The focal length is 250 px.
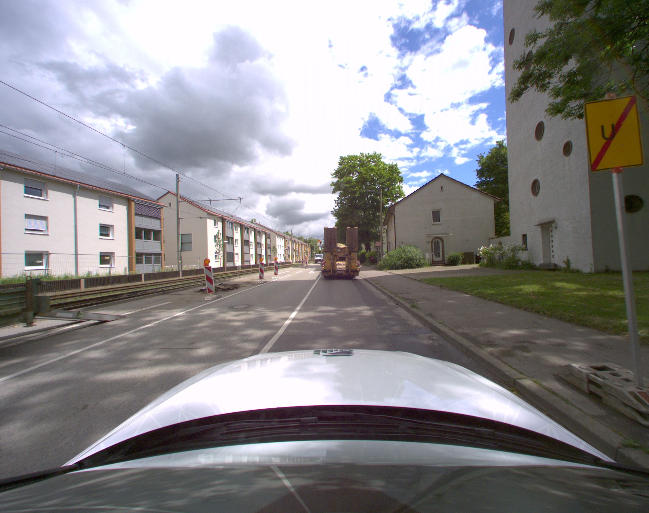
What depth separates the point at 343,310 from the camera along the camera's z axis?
706 centimetres

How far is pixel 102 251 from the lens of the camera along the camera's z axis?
23000mm

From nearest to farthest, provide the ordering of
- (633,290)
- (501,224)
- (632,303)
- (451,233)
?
(632,303) → (633,290) → (451,233) → (501,224)

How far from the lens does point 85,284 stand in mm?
14451

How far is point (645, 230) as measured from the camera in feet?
30.8

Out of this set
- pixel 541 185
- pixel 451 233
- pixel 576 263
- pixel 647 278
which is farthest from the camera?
pixel 451 233

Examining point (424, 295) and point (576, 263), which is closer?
point (424, 295)

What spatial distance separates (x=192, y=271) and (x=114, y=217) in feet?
29.9

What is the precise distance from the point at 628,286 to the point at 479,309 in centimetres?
421

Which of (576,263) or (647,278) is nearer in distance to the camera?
(647,278)

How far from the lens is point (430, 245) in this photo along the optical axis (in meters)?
23.1

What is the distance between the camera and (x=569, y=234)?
1147cm

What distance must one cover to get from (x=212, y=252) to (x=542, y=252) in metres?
37.9

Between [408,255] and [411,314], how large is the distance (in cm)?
1661

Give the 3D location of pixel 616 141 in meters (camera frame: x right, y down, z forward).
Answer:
(2.65, -1.02, 2.16)

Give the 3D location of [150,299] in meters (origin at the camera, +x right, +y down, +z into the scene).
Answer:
(-6.79, 1.65, 9.77)

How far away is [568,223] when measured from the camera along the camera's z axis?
11.5 meters

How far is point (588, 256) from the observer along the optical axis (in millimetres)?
10264

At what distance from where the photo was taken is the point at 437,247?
78.1 ft

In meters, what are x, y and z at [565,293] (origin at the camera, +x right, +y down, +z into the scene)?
(6.21, 0.95, 6.16)

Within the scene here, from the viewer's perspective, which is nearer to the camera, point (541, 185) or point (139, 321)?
point (139, 321)

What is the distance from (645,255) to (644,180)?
9.63ft

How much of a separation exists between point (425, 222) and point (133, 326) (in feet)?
76.9
